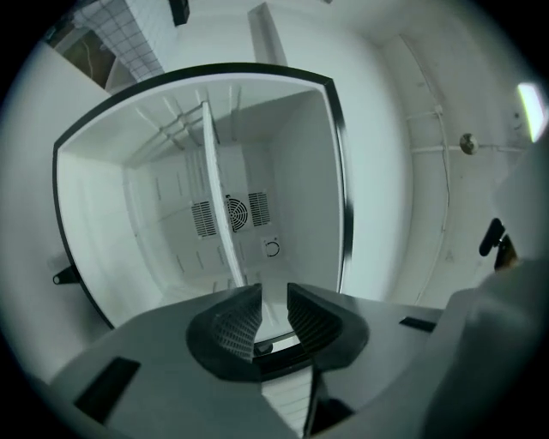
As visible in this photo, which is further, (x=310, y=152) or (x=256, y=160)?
(x=256, y=160)

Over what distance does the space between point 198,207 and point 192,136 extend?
16.5 cm

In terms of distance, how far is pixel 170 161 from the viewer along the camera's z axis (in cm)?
25.2

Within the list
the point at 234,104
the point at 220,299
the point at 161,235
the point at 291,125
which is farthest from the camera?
the point at 161,235

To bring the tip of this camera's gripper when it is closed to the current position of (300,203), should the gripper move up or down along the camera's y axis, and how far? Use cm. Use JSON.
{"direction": "up", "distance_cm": 8.7}

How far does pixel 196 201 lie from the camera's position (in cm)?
29.1

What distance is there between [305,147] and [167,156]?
1.046 ft

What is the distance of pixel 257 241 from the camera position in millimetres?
353

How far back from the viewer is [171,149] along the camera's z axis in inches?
8.68

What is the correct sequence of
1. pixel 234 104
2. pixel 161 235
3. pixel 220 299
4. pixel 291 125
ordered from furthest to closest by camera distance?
1. pixel 161 235
2. pixel 291 125
3. pixel 234 104
4. pixel 220 299

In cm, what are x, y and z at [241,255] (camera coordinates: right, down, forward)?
(-9.2, 9.7, 34.6)

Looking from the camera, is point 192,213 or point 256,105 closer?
point 256,105

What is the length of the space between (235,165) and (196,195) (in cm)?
12.3

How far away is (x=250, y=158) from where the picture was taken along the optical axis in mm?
304

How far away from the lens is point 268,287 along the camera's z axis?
0.28 metres

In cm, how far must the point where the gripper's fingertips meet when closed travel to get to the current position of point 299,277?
20.7

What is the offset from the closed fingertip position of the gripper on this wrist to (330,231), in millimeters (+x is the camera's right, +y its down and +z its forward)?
(75, -37, 73)

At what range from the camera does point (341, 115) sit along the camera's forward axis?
0.14 meters

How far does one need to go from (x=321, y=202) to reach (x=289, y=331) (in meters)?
0.22

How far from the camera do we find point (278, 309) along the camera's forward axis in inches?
8.71

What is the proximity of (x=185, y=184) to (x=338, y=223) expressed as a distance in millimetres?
337

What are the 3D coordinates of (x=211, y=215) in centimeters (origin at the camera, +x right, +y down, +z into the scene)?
(-16.0, -1.4, 30.8)

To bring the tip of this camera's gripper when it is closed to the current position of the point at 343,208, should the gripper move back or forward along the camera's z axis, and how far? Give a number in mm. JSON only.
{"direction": "forward", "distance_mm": 54}

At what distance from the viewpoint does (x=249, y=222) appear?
1.102ft

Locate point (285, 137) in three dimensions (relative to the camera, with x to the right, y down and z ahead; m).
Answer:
(0.021, -0.166, 0.231)

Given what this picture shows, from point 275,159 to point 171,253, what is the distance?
0.37 metres

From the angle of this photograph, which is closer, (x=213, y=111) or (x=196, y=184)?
(x=213, y=111)
